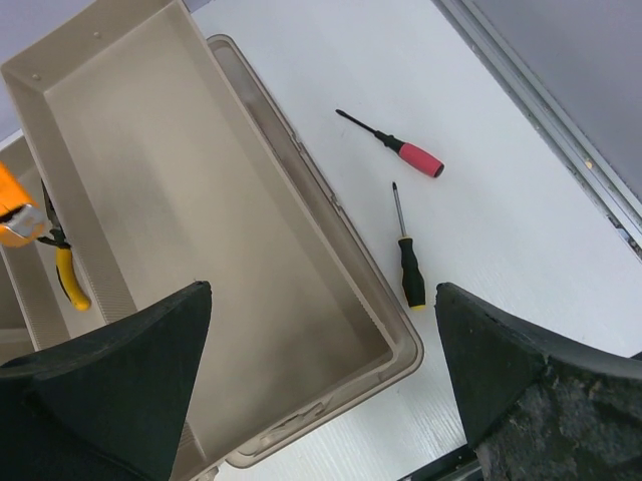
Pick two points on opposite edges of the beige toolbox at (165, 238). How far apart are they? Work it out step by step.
True span ≈ 42.1 cm
Endpoints: (45, 38), (288, 442)
Span in pixels = √((288 - 45)² + (442 - 38)²) = 471 px
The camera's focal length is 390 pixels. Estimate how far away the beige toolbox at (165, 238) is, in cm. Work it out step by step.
Distance = focal length · true span / span in pixels = 390 · 42.1 / 471 = 34.9 cm
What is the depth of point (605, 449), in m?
0.06
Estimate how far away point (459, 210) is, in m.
0.47
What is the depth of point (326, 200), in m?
0.41
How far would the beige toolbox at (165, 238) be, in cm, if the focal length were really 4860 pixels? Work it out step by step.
Distance = focal length · true span / span in pixels = 4860 · 42.1 / 471 = 434.4 cm
